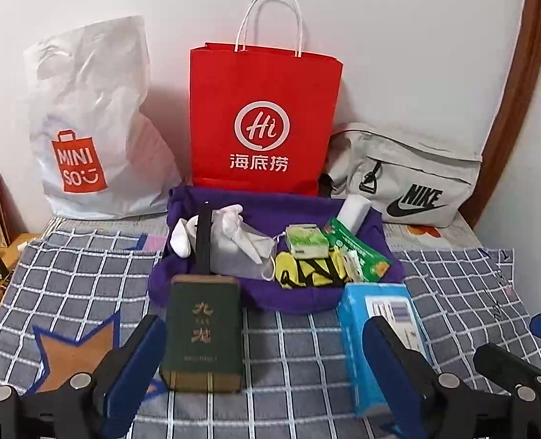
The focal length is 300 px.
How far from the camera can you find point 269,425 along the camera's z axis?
25.8cm

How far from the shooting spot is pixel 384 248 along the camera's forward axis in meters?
0.458

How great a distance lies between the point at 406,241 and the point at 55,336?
59.2 cm

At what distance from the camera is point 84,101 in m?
0.316

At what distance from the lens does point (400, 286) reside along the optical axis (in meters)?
0.359

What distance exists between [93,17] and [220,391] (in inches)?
24.91

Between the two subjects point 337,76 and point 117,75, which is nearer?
point 117,75

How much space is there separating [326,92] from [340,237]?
0.225m

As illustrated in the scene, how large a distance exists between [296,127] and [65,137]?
347mm

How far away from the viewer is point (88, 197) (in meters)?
0.404

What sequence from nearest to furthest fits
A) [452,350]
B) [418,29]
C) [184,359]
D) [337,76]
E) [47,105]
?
[184,359]
[47,105]
[452,350]
[337,76]
[418,29]

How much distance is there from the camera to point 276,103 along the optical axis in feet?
1.416

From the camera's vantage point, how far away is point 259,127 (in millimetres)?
454

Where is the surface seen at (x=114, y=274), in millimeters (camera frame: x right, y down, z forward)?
(-222, 75, 381)

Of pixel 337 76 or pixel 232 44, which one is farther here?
pixel 232 44

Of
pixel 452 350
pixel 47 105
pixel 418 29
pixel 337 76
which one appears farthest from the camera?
pixel 418 29

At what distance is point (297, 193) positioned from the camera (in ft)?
1.760

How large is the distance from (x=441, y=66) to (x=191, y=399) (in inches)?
28.83

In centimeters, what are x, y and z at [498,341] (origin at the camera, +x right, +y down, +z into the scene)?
(37.7, 19.1, 35.7)

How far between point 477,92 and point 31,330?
957 mm

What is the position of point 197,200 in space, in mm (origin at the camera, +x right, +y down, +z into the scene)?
(-124, -33, 505)

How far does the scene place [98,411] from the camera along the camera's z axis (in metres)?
0.059

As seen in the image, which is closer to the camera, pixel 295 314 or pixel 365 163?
pixel 295 314
